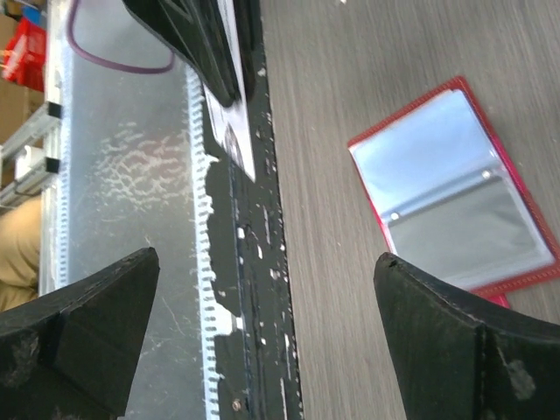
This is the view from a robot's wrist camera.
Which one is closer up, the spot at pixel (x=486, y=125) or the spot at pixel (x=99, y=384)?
the spot at pixel (x=99, y=384)

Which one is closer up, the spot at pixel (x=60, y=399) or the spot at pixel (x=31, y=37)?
the spot at pixel (x=60, y=399)

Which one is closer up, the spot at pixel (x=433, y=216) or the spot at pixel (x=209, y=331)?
the spot at pixel (x=433, y=216)

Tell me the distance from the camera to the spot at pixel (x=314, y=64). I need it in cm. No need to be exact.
38 cm

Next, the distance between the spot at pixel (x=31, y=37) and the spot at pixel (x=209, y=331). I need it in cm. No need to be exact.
303 cm

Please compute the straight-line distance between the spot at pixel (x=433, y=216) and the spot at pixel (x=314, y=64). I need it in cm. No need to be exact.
20 cm

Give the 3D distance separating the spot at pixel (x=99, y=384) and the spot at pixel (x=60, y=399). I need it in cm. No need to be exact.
2 cm

